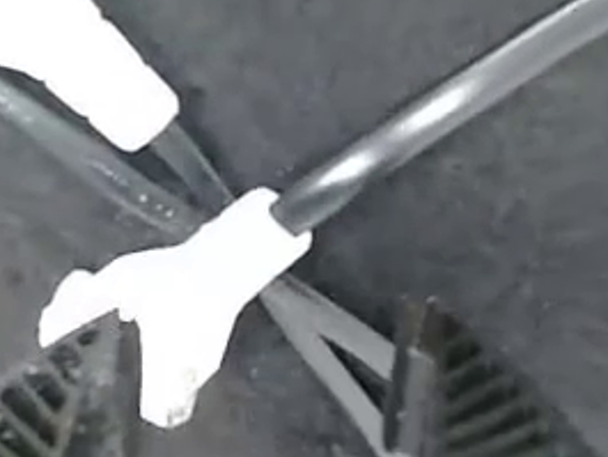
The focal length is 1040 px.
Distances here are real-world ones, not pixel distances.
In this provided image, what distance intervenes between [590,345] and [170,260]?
63 mm

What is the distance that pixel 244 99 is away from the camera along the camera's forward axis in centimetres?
13.4

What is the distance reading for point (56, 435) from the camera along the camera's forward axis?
10.6cm

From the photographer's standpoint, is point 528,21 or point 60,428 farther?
point 528,21

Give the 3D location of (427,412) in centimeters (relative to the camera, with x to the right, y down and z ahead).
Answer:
(1.3, 1.9, 11.0)

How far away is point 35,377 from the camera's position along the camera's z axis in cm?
11.2

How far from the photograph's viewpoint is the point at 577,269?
0.487 feet

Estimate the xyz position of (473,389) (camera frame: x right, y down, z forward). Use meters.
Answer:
(0.018, 0.017, 0.112)

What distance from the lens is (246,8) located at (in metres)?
0.127

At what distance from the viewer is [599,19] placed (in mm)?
129

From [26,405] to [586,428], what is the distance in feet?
0.297

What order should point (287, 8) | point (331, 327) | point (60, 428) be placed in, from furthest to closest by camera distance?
point (331, 327)
point (287, 8)
point (60, 428)

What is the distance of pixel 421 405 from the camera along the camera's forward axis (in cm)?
11.4

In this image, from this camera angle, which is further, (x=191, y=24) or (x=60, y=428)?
(x=191, y=24)

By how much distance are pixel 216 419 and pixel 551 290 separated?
5.3cm

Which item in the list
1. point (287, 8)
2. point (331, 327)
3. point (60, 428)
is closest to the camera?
point (60, 428)

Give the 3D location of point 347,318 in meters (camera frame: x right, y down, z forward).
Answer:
(0.006, 0.013, 0.150)

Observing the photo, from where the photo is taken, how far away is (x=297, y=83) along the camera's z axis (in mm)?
133

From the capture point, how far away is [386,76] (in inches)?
5.23

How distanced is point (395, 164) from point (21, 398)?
5.6 centimetres

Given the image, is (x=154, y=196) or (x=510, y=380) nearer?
(x=510, y=380)
